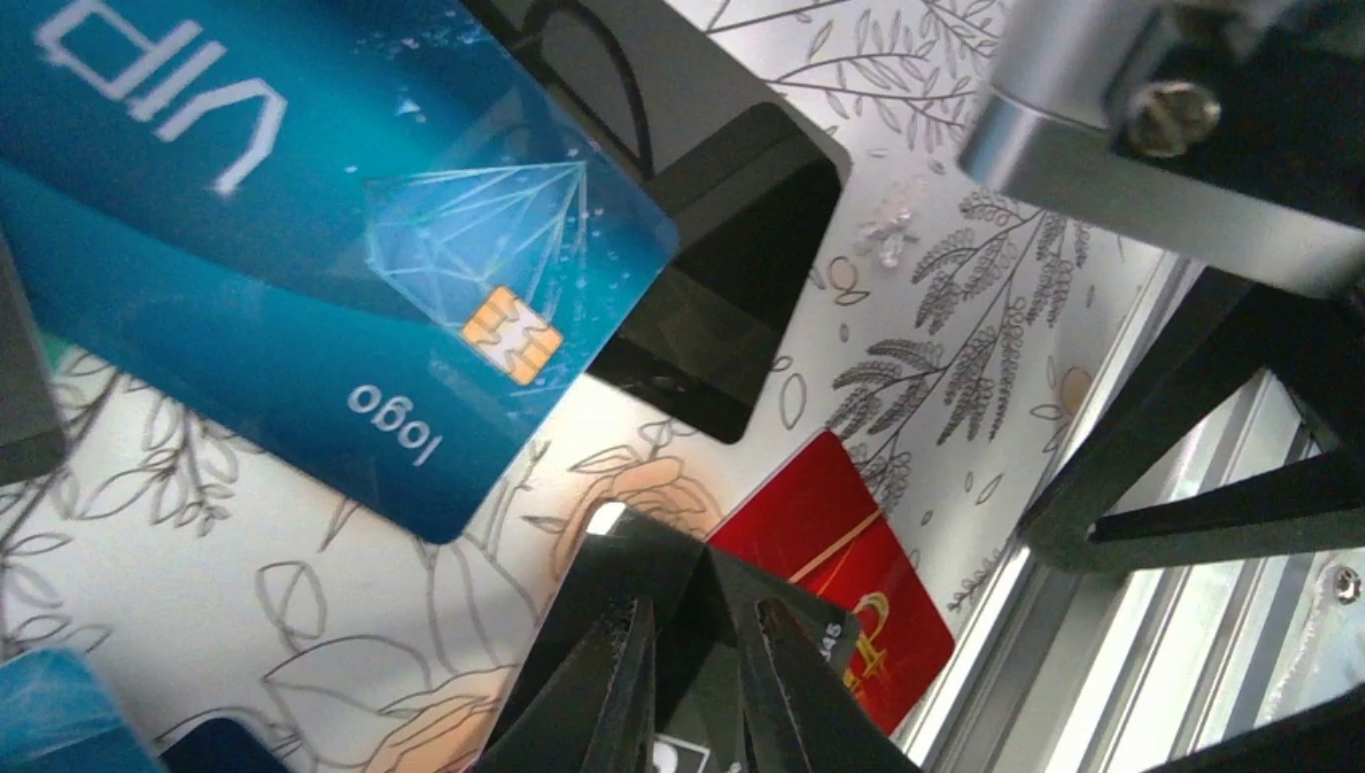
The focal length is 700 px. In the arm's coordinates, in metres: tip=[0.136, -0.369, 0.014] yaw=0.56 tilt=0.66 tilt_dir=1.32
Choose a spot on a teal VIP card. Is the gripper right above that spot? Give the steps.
Teal VIP card: pixel (324, 226)
Where the gripper would land: (673, 620)
Error right in the image: about -0.046 m
Error up in the image: about 0.053 m
Image right, in the arm's axes = (cos(yaw), sin(yaw)) = (cos(0.56), sin(0.56)) = (0.847, 0.531)
Image up, in the arm's axes = (-sin(yaw), cos(yaw)) = (-0.531, 0.847)
Move = error right * image right + error up * image up = -0.046 * (0.847, 0.531) + 0.053 * (-0.531, 0.847) = (-0.067, 0.020) m
Goal = tip + move = (0.136, -0.369) + (-0.067, 0.020) = (0.069, -0.349) m
Length of the move = sqrt((-0.067)^2 + 0.020^2) = 0.070 m
Lined up (within 0.02 m)? 0.070 >= 0.02, so no
